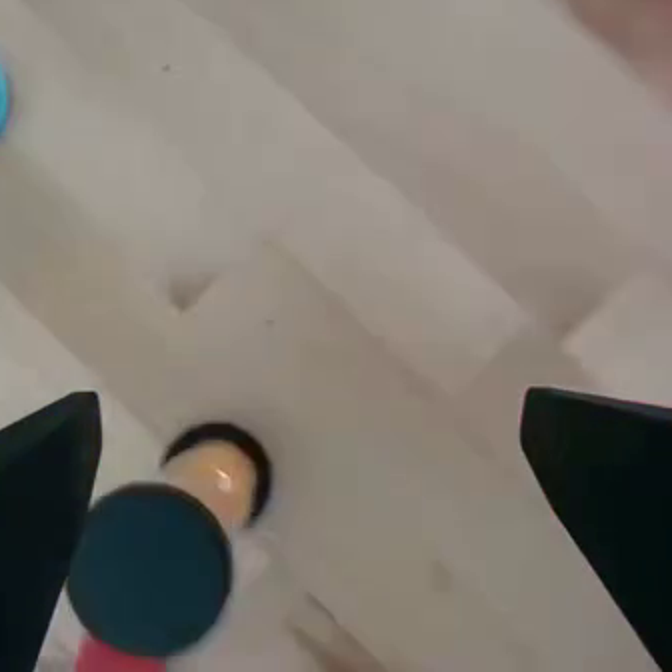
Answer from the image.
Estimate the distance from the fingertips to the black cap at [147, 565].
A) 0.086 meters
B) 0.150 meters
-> A) 0.086 meters
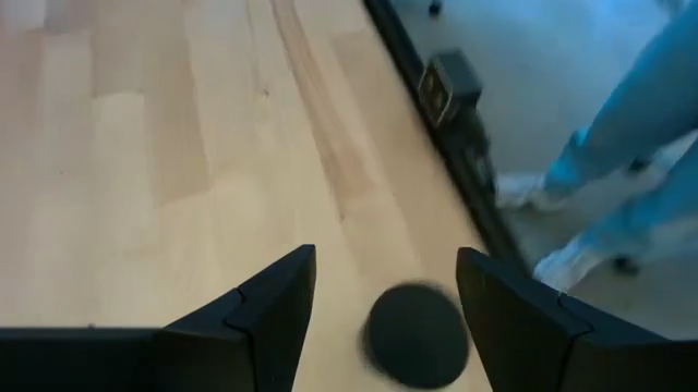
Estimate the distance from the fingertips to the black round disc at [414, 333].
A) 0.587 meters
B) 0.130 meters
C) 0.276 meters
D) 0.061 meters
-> D) 0.061 meters
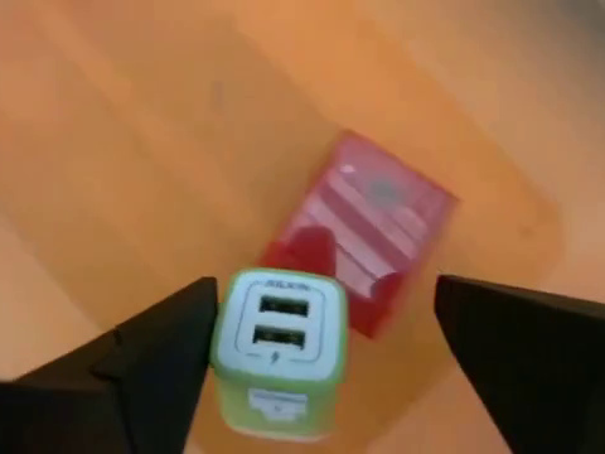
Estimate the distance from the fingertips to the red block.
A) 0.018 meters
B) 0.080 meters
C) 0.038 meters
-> C) 0.038 meters
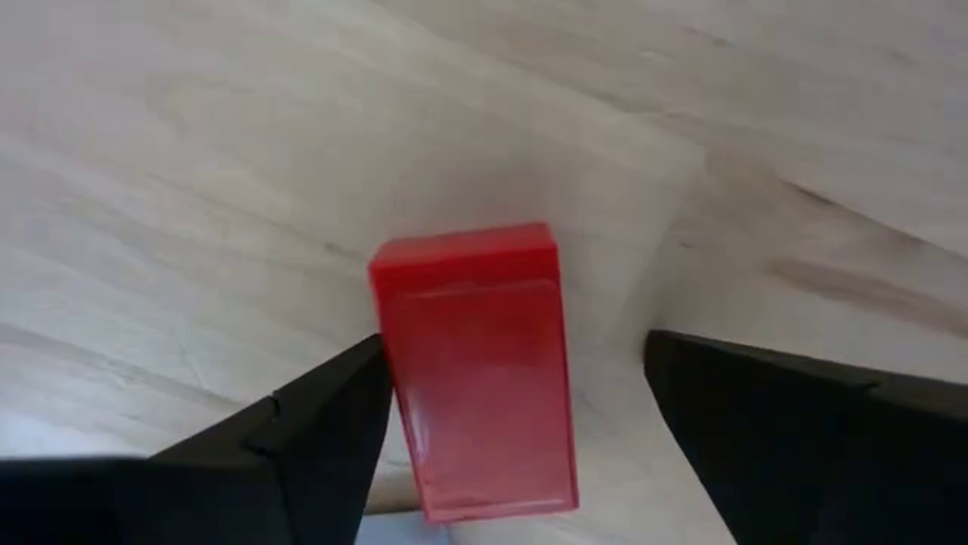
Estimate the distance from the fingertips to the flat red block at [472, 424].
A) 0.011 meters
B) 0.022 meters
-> B) 0.022 meters
